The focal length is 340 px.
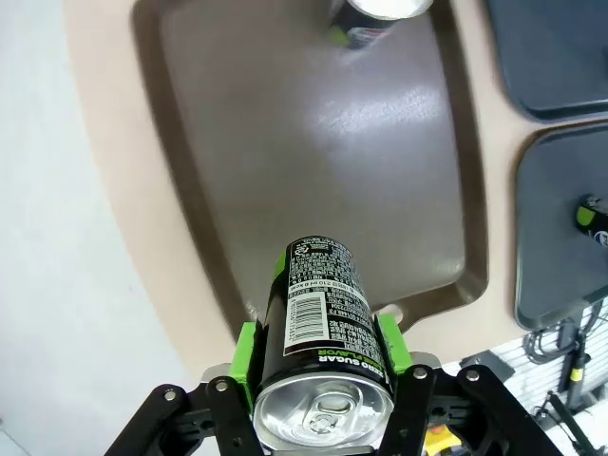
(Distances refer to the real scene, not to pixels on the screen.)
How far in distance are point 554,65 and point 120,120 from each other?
46.4cm

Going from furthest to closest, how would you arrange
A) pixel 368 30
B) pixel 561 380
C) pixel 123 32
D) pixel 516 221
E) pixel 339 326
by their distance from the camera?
pixel 561 380
pixel 516 221
pixel 123 32
pixel 368 30
pixel 339 326

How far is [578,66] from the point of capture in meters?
0.271

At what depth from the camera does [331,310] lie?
12.5cm

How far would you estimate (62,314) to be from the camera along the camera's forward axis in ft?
1.238

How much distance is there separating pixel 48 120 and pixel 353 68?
0.325 meters

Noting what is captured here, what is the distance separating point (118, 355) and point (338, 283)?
15.78 inches

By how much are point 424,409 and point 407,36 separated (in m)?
0.306

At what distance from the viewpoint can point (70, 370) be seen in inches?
16.54

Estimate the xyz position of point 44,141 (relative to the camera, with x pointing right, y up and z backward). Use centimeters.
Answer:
(-29.6, 11.6, -28.7)

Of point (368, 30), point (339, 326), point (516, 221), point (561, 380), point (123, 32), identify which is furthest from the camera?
point (561, 380)

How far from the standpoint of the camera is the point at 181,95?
28.2 centimetres

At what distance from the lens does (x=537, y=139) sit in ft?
1.012

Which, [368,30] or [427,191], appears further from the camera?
[427,191]

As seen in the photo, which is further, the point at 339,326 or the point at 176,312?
the point at 176,312

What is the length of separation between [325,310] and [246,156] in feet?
0.728

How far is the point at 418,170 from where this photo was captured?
0.318m

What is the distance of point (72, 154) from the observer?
29.7 centimetres

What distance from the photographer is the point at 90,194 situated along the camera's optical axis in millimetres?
316

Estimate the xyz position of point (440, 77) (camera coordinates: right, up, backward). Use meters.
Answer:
(0.123, 0.159, -0.283)

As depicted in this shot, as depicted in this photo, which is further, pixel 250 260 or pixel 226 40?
pixel 250 260

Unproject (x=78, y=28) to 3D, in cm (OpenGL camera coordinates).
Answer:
(-23.9, 22.4, -24.2)

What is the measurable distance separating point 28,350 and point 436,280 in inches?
24.46
